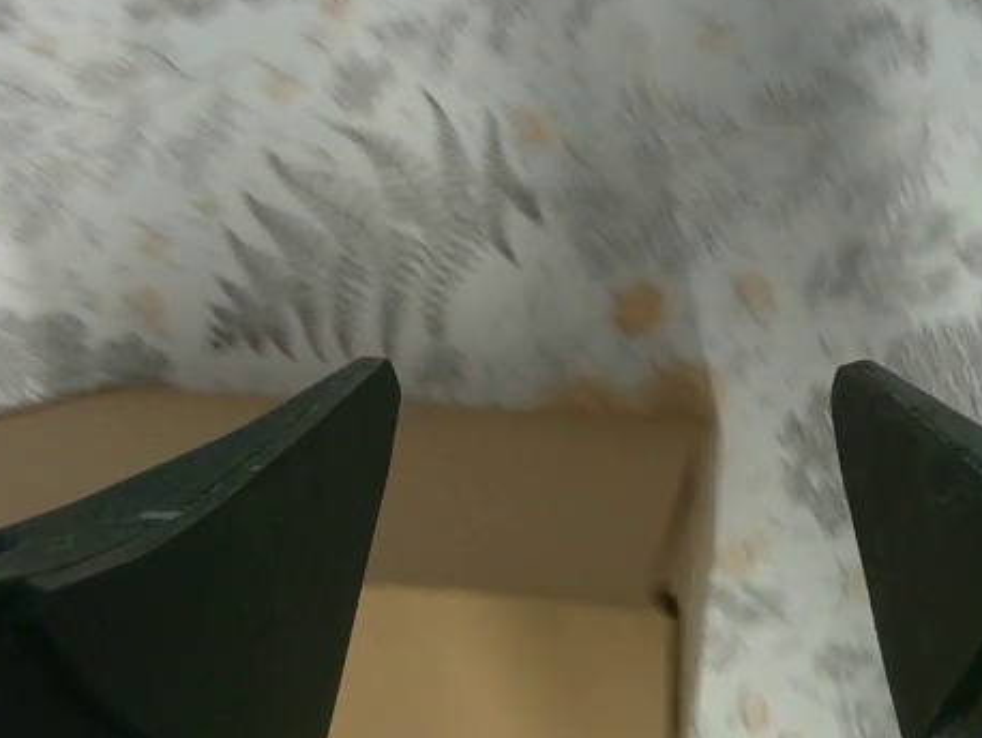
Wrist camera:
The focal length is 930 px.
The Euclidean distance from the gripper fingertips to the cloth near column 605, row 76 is 230 mm.
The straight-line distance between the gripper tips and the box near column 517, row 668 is 76 mm.
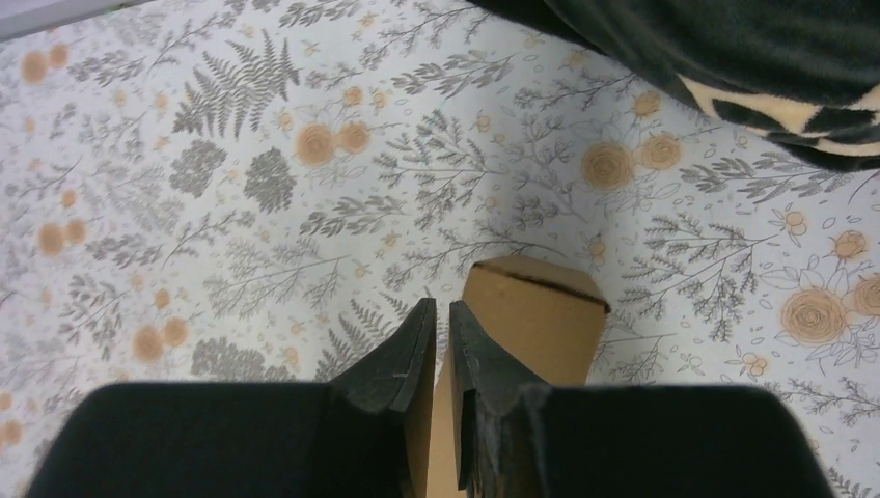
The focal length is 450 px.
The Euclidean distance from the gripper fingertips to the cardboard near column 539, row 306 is 52 mm.
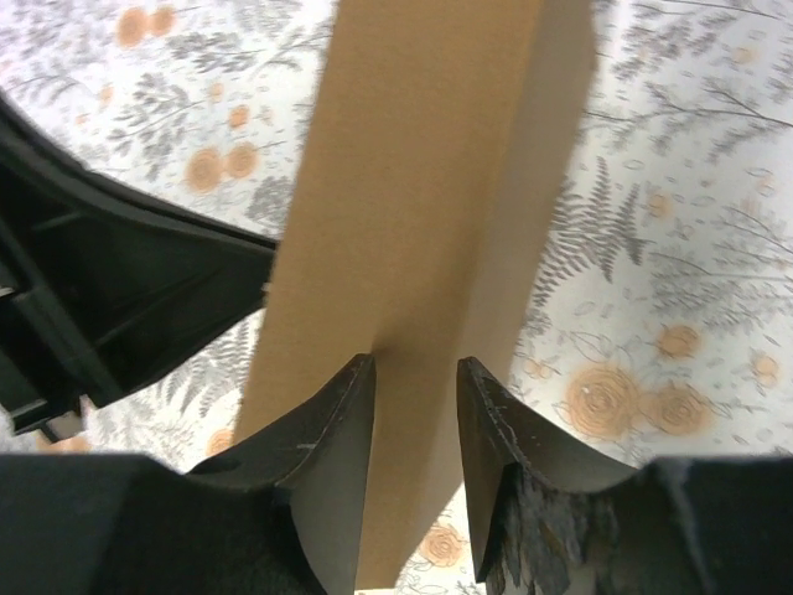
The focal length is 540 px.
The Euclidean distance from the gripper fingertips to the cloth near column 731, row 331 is 231 mm.
